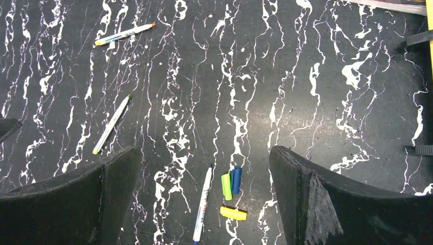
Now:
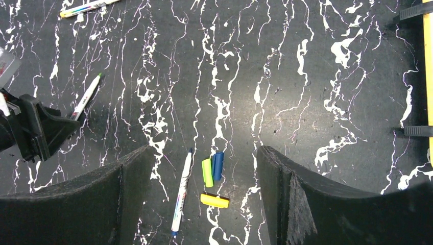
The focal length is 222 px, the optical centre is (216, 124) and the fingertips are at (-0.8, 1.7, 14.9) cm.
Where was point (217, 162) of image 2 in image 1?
[236, 177]
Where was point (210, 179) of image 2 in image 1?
[229, 193]
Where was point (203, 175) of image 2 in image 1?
[222, 189]
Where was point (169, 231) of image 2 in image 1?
[191, 241]
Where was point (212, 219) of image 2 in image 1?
[231, 231]
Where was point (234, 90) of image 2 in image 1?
[251, 109]
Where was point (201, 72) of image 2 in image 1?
[220, 93]
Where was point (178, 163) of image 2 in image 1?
[200, 177]
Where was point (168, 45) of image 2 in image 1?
[190, 68]
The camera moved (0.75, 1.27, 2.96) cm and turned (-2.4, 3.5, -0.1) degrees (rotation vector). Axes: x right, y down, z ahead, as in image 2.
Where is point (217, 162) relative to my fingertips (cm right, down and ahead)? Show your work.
In image 1: (236, 177)
Lens distortion: small
Without the rotation = (236, 177) rotated by (2.4, -3.5, 0.1) degrees = (222, 167)
Shift in x = 222 - 217 = 5 px, too small to triangulate
Depth by eye ≈ 32.6 cm
Right of the camera = (x - centre x) × depth / focal length = (217 - 216) × 32.6 / 222 = 0.1 cm
Down from the camera = (y - centre y) × depth / focal length = (162 - 124) × 32.6 / 222 = 5.6 cm
Offset = (right, down, depth) - fingertips = (0.1, 5.6, 32.6) - (-0.8, 1.7, 14.9) = (0.9, 3.9, 17.7) cm
Between the fingers? no
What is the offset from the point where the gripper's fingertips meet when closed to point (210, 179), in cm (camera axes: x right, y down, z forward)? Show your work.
In image 1: (229, 193)
Lens distortion: small
Without the rotation = (229, 193) rotated by (2.4, -3.5, 0.1) degrees = (215, 183)
Shift in x = 215 - 210 = 5 px, too small to triangulate
Depth by eye ≈ 32.9 cm
Right of the camera = (x - centre x) × depth / focal length = (210 - 216) × 32.9 / 222 = -0.9 cm
Down from the camera = (y - centre y) × depth / focal length = (179 - 124) × 32.9 / 222 = 8.2 cm
Offset = (right, down, depth) - fingertips = (-0.9, 8.2, 32.9) - (-0.8, 1.7, 14.9) = (-0.1, 6.5, 18.0) cm
Between the fingers? no
